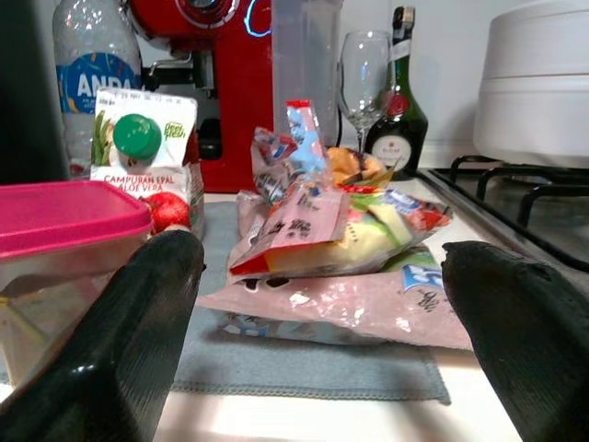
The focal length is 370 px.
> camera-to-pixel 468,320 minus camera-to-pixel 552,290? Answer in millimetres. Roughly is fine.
24
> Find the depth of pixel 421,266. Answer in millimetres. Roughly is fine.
204
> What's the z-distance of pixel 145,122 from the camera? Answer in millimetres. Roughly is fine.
252
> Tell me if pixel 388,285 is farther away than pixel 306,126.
No.
